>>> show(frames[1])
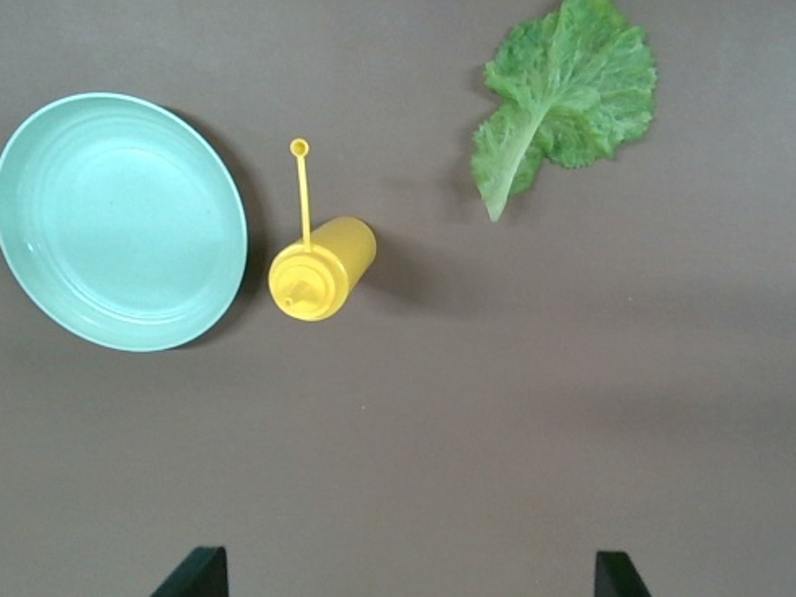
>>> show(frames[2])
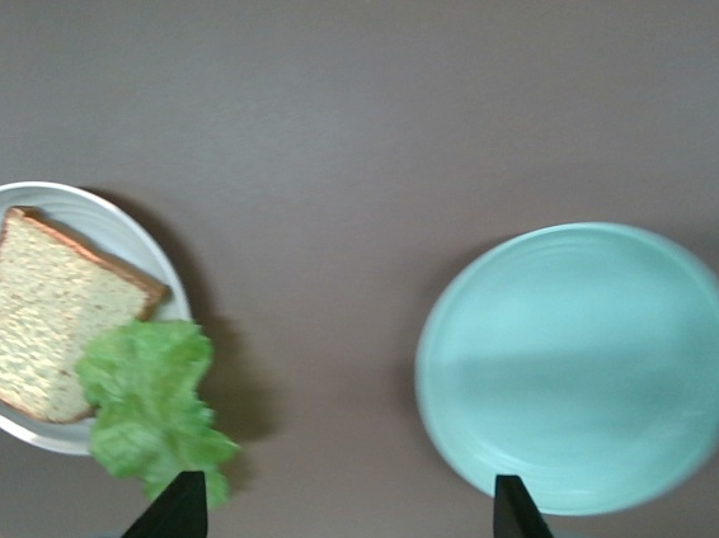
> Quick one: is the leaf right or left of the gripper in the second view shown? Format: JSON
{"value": "left"}
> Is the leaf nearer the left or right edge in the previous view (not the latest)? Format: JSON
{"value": "right"}
